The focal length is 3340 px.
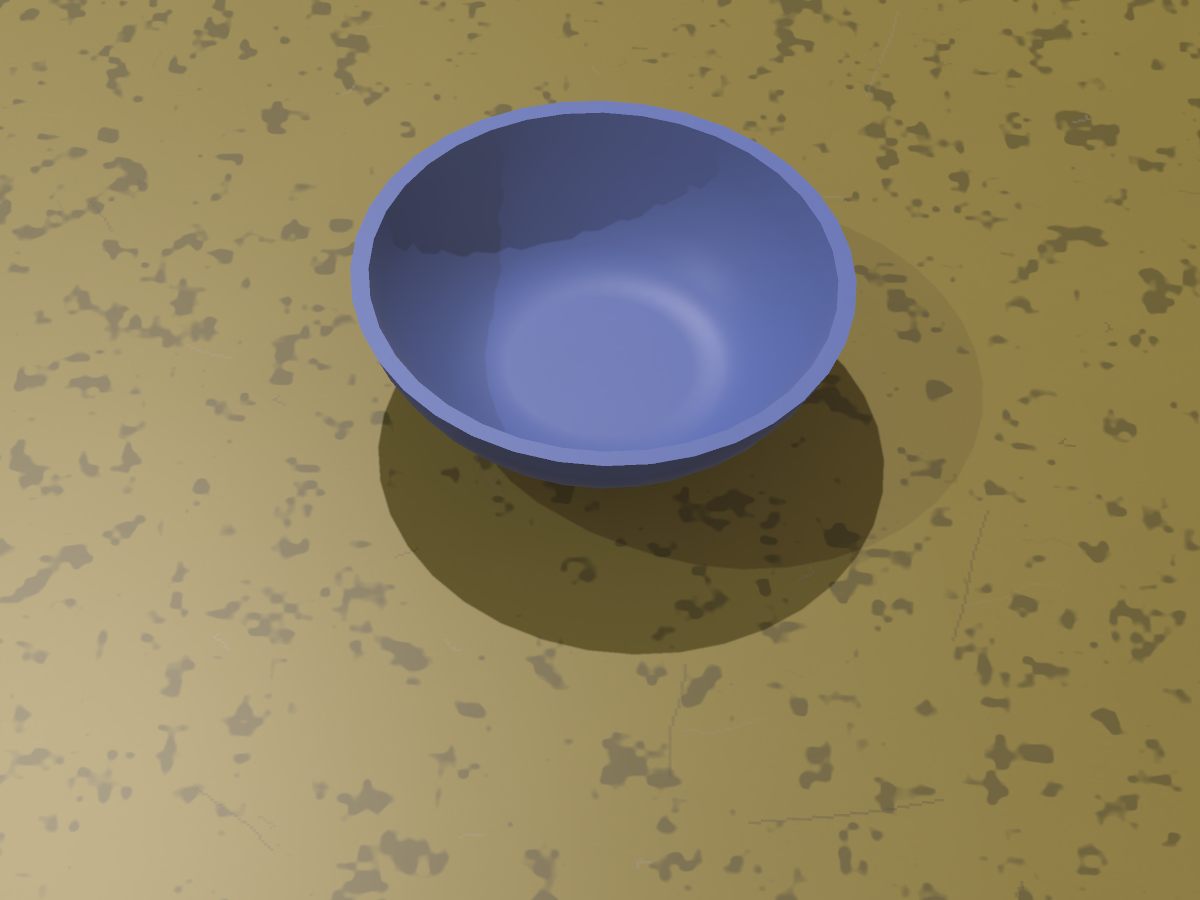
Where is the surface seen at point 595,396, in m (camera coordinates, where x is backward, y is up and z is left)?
(-0.561, 0.009, 0.001)

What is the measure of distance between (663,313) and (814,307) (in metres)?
0.03

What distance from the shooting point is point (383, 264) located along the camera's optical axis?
555 mm

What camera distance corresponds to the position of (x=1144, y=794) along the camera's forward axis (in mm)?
516

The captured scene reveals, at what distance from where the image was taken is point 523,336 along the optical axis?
56.9cm

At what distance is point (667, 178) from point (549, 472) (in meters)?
0.07

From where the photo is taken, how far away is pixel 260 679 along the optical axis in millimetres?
524

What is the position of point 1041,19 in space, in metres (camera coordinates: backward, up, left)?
(-0.634, 0.082, -0.084)

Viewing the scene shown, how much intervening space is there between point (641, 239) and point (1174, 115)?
10.9cm

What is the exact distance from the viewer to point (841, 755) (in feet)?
1.70

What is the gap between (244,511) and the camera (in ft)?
1.79

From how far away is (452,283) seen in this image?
1.870ft

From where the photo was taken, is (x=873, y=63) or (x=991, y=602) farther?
(x=873, y=63)

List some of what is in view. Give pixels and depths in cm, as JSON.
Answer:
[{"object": "bowl", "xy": [602, 291], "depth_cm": 57.7}]

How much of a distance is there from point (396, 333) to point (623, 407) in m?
0.04

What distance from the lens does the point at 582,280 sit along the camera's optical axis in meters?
0.58

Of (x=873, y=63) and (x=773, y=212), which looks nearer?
(x=773, y=212)

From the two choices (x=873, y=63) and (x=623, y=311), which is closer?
(x=623, y=311)
